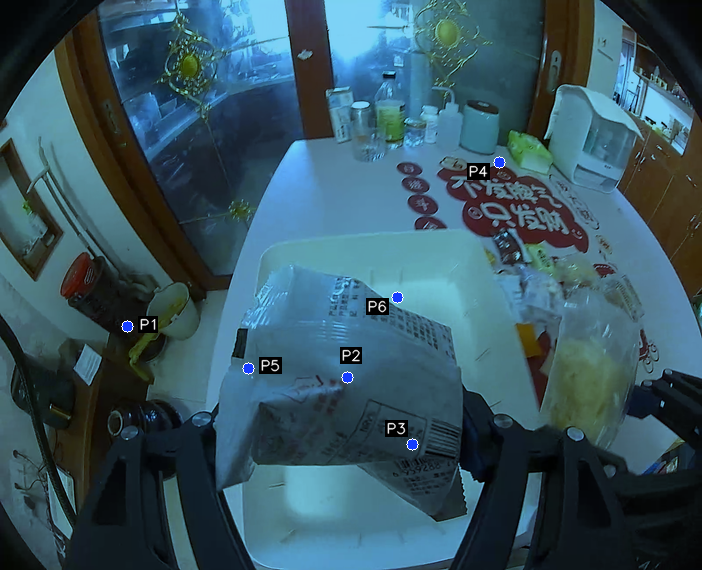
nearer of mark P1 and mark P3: mark P3
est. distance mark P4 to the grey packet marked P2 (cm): 72.6
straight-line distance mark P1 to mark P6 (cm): 118.4
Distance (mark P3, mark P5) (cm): 5.2
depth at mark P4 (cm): 55.6
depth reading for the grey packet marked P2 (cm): 6.7
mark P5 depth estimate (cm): 7.2
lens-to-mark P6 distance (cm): 34.0
